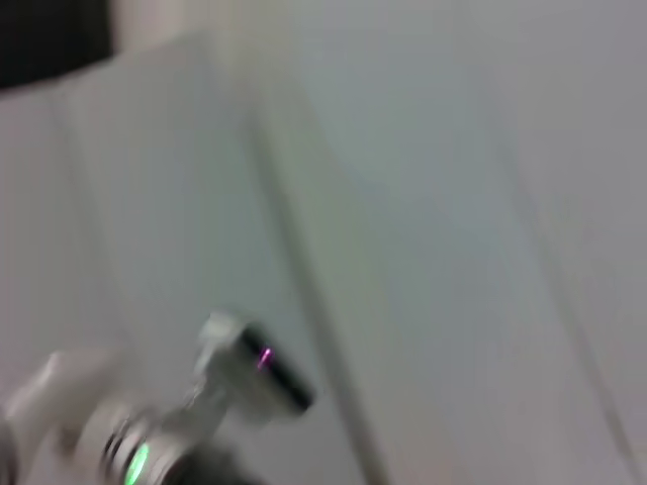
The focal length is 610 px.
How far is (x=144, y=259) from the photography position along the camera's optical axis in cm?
113.5

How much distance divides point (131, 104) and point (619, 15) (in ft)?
3.151

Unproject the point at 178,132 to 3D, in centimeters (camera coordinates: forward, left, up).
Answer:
(117.2, 29.0, 21.3)

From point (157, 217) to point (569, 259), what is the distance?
0.821m

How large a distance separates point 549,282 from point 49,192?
92.6 cm

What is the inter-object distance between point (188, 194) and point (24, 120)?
32.2 cm

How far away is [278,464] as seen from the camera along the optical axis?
109.9cm

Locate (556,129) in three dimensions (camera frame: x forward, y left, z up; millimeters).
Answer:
(478, -175, 89)

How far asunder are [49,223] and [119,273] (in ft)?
0.513

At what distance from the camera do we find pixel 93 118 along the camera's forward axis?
1.154m

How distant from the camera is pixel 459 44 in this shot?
55.0 centimetres

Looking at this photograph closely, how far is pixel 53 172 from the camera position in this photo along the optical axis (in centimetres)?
113.5

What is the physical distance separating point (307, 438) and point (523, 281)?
64.8cm

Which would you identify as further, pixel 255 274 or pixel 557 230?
pixel 255 274

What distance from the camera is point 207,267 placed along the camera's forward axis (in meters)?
1.151

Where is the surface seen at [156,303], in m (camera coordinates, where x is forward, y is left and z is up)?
(1.128, 0.320, -0.109)

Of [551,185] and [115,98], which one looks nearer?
[551,185]

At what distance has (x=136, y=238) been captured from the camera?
3.736 ft

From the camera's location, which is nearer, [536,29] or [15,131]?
[536,29]

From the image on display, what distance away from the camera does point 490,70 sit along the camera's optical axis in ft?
1.716

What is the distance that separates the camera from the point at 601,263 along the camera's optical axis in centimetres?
48.9
